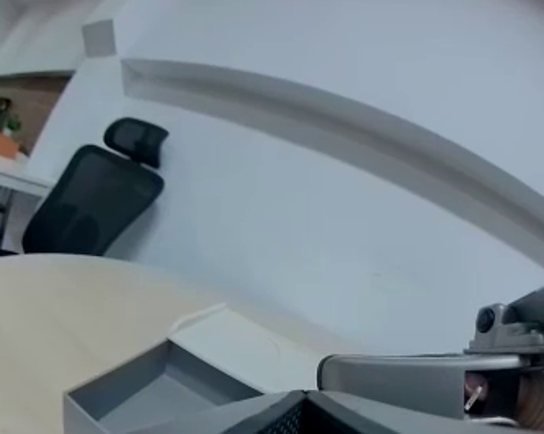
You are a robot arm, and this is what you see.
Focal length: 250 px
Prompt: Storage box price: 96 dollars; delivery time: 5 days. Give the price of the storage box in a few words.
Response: 96 dollars

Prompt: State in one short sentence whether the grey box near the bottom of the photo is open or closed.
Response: The grey box is open.

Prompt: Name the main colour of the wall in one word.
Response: White

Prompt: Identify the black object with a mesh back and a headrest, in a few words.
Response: An office chair

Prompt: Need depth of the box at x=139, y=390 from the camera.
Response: Approximately 7.5 inches.

